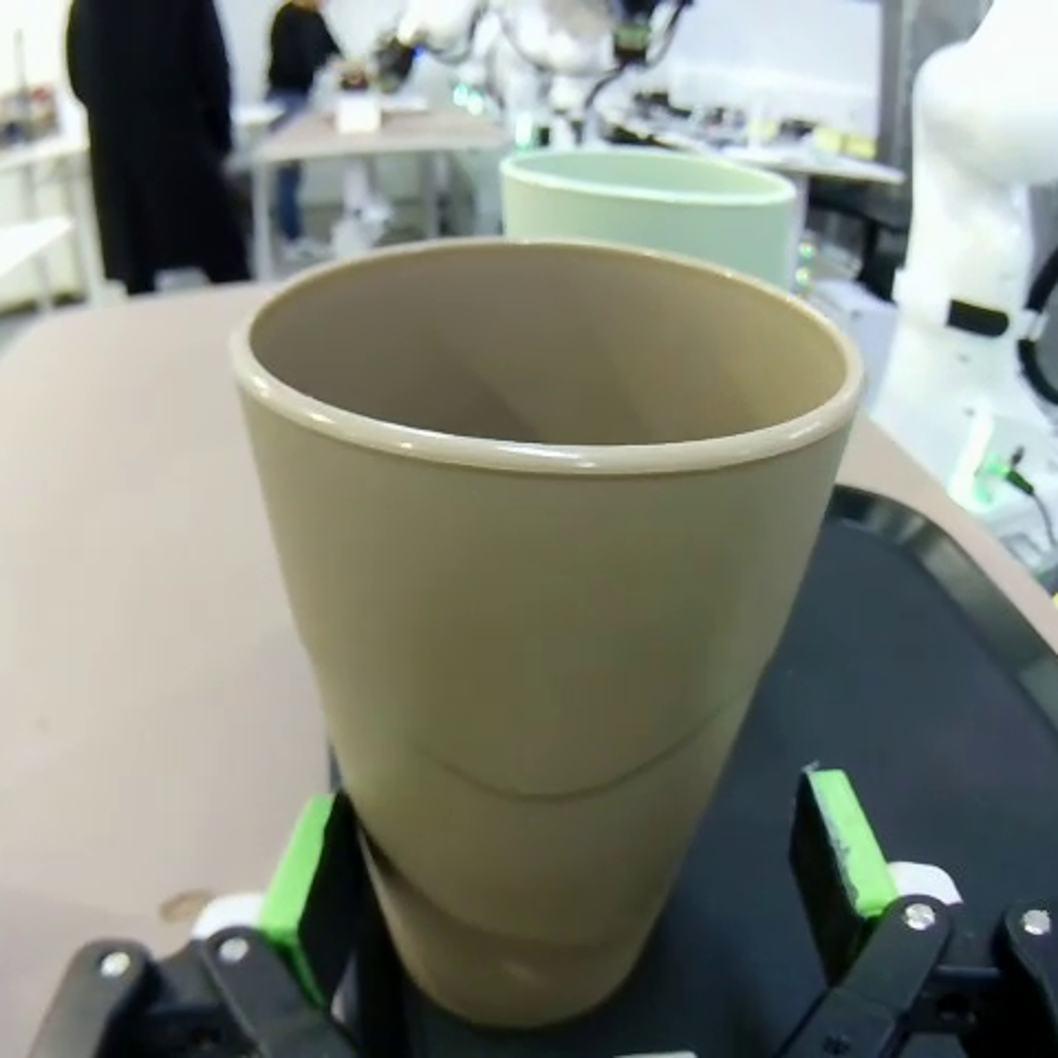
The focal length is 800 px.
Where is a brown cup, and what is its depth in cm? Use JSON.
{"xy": [541, 620], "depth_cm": 8.1}
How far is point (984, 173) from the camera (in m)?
0.49
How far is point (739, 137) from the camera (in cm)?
193.9
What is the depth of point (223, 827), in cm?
22.0
